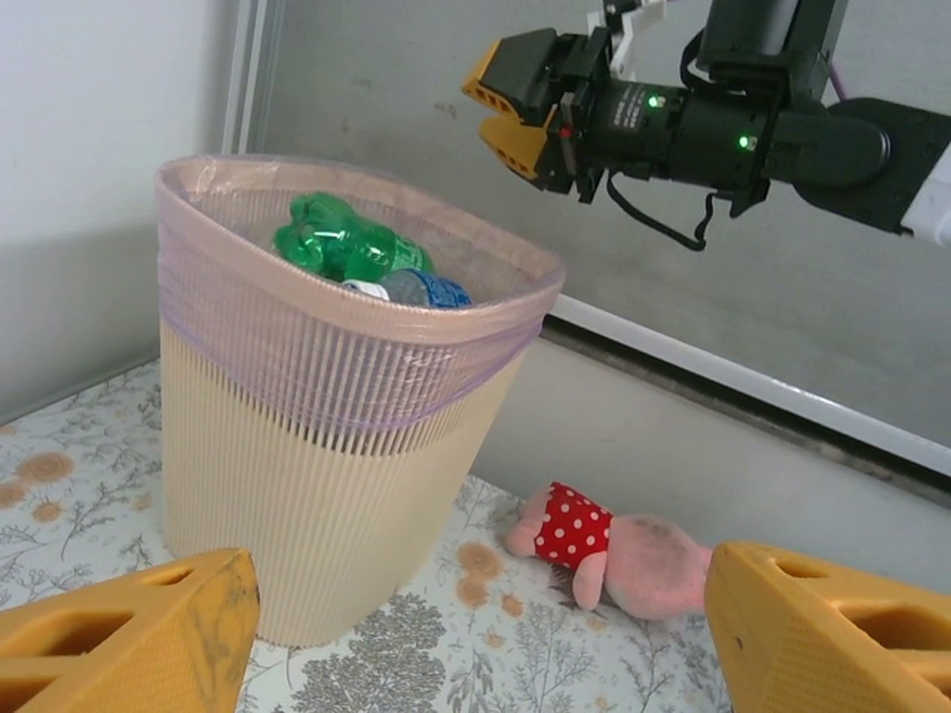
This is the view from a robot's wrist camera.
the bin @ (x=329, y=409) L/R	Left.
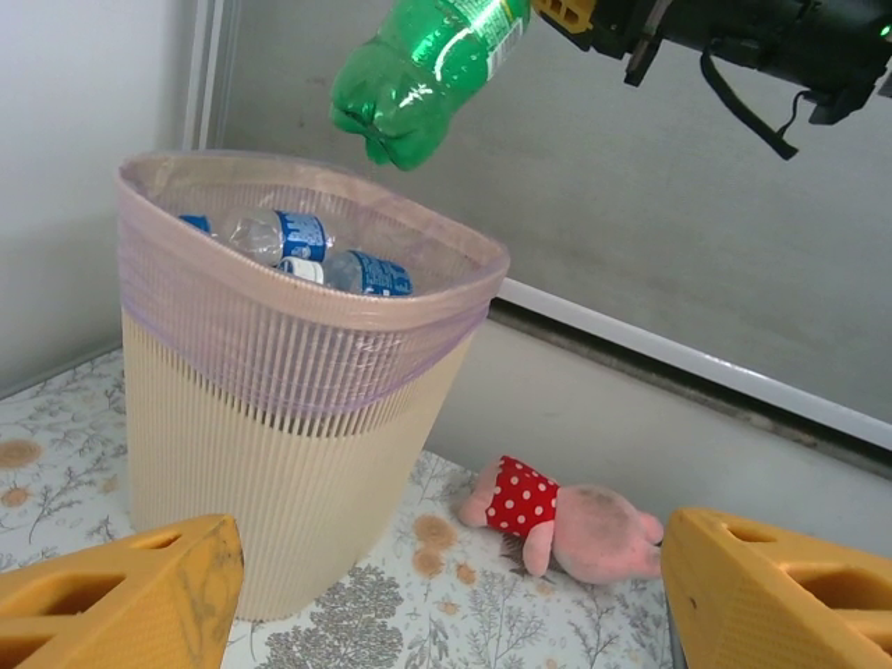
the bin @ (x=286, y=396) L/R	Left.
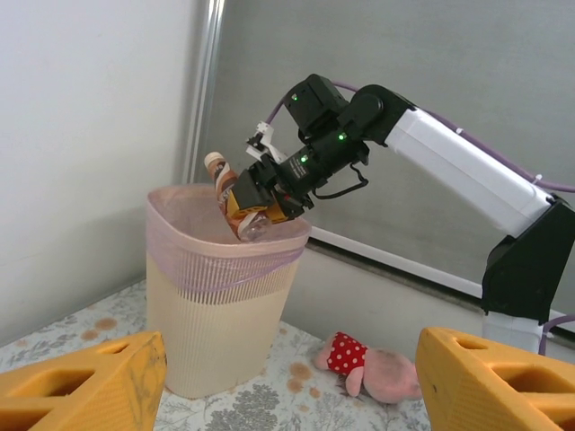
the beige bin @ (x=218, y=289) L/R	Left.
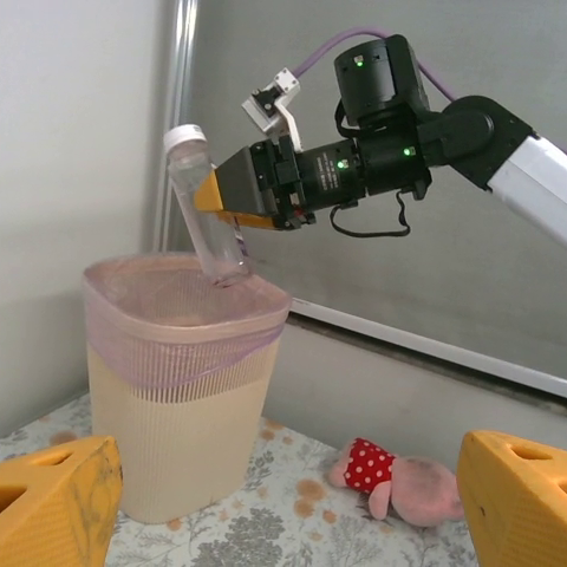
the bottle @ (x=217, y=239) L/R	Left.
